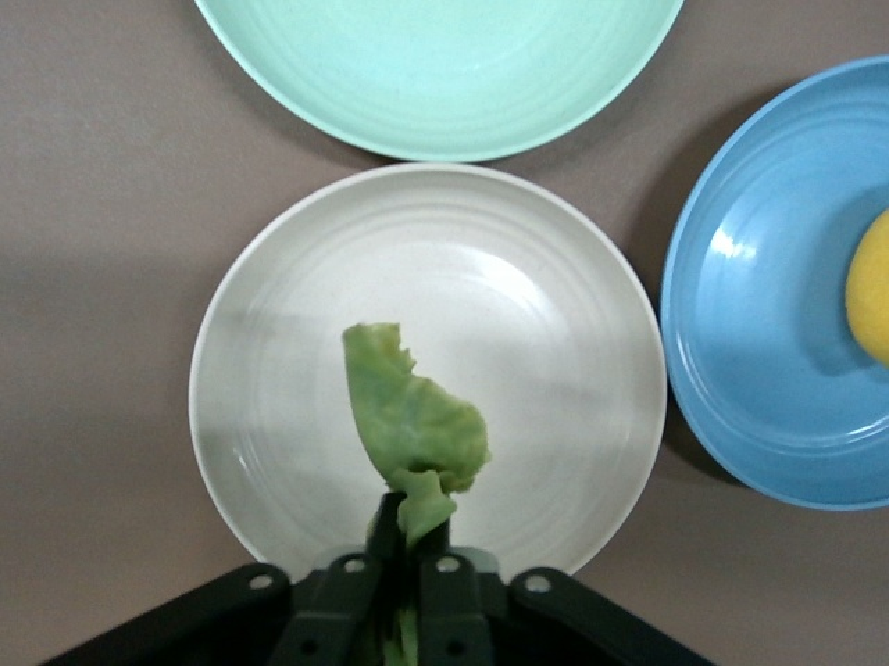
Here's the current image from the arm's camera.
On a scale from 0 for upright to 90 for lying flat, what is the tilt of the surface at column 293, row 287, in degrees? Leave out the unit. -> 67
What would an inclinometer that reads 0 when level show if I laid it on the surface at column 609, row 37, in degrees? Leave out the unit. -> 30
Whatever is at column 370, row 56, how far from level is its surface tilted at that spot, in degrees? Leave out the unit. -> 7
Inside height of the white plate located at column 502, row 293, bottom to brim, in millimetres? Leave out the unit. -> 21
